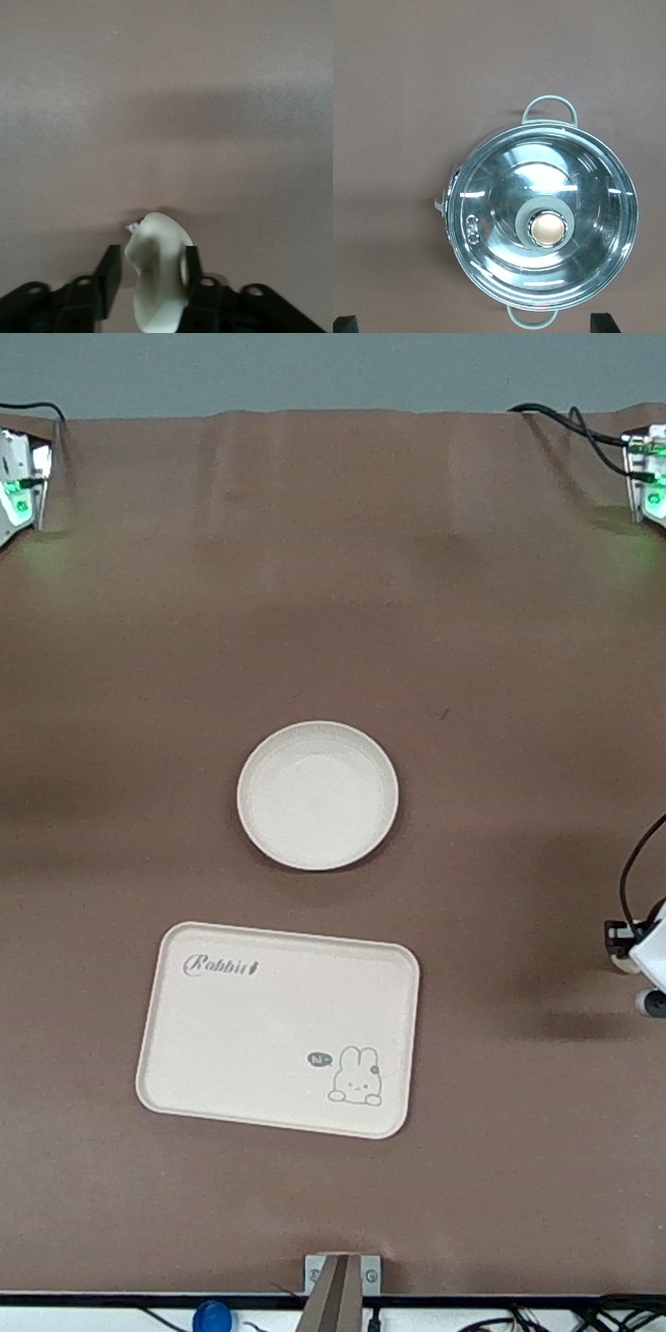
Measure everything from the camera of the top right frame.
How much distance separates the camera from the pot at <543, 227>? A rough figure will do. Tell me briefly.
Somewhere near 448 mm.

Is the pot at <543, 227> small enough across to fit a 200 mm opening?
Nope

